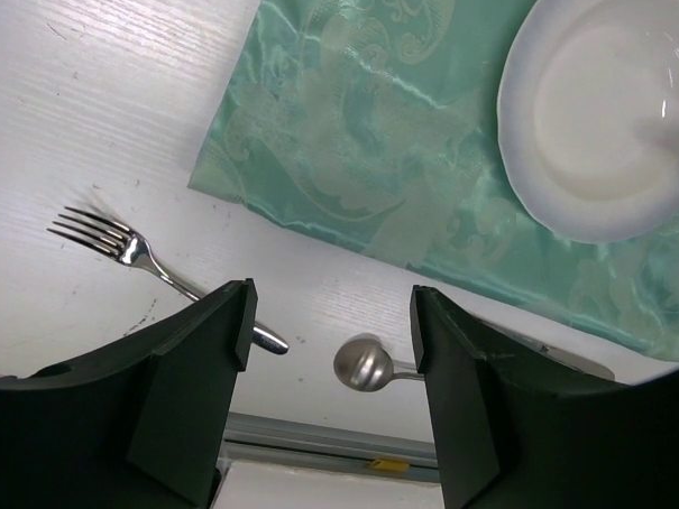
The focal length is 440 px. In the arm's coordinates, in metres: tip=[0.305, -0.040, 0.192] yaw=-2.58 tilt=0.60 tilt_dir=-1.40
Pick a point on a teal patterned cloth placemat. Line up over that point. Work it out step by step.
Teal patterned cloth placemat: pixel (354, 132)
Going straight down, the gripper lands at: (278, 190)
Error right in the image: about 0.053 m
Error up in the image: about 0.037 m
Image right, in the arm's axes = (cos(yaw), sin(yaw)) = (cos(-2.58), sin(-2.58)) = (-0.846, -0.533)
Image up, in the arm's axes = (-sin(yaw), cos(yaw)) = (0.533, -0.846)
Move = error right * image right + error up * image up = 0.053 * (-0.846, -0.533) + 0.037 * (0.533, -0.846) = (-0.025, -0.060) m
Goal = tip + move = (0.305, -0.040) + (-0.025, -0.060) = (0.280, -0.100) m
Distance to move = sqrt((-0.025)^2 + (-0.060)^2) = 0.065 m
Lined up before moving (within 0.02 m)? 0.065 >= 0.02, so no
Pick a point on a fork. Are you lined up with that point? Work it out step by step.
Fork: pixel (112, 239)
Going straight down, the gripper lands at: (278, 190)
Error right in the image: about -0.113 m
Error up in the image: about -0.032 m
Image right, in the arm's axes = (cos(yaw), sin(yaw)) = (cos(-2.58), sin(-2.58)) = (-0.846, -0.533)
Image up, in the arm's axes = (-sin(yaw), cos(yaw)) = (0.533, -0.846)
Move = error right * image right + error up * image up = -0.113 * (-0.846, -0.533) + (-0.032) * (0.533, -0.846) = (0.079, 0.087) m
Goal = tip + move = (0.305, -0.040) + (0.079, 0.087) = (0.384, 0.047) m
Distance to move = sqrt(0.079^2 + 0.087^2) = 0.118 m
Lined up (within 0.02 m)? 0.118 >= 0.02, so no
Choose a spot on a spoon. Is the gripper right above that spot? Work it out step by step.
Spoon: pixel (364, 366)
Going straight down, the gripper lands at: (278, 190)
Error right in the image: about 0.067 m
Error up in the image: about -0.159 m
Image right, in the arm's axes = (cos(yaw), sin(yaw)) = (cos(-2.58), sin(-2.58)) = (-0.846, -0.533)
Image up, in the arm's axes = (-sin(yaw), cos(yaw)) = (0.533, -0.846)
Move = error right * image right + error up * image up = 0.067 * (-0.846, -0.533) + (-0.159) * (0.533, -0.846) = (-0.141, 0.099) m
Goal = tip + move = (0.305, -0.040) + (-0.141, 0.099) = (0.164, 0.059) m
Distance to move = sqrt((-0.141)^2 + 0.099^2) = 0.172 m
Lined up (within 0.02 m)? 0.172 >= 0.02, so no
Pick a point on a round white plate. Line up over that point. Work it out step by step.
Round white plate: pixel (603, 96)
Going straight down, the gripper lands at: (278, 190)
Error right in the image: about 0.249 m
Error up in the image: about 0.064 m
Image right, in the arm's axes = (cos(yaw), sin(yaw)) = (cos(-2.58), sin(-2.58)) = (-0.846, -0.533)
Image up, in the arm's axes = (-sin(yaw), cos(yaw)) = (0.533, -0.846)
Move = error right * image right + error up * image up = 0.249 * (-0.846, -0.533) + 0.064 * (0.533, -0.846) = (-0.177, -0.187) m
Goal = tip + move = (0.305, -0.040) + (-0.177, -0.187) = (0.128, -0.227) m
Distance to move = sqrt((-0.177)^2 + (-0.187)^2) = 0.257 m
Lined up before moving (within 0.02 m)? 0.257 >= 0.02, so no
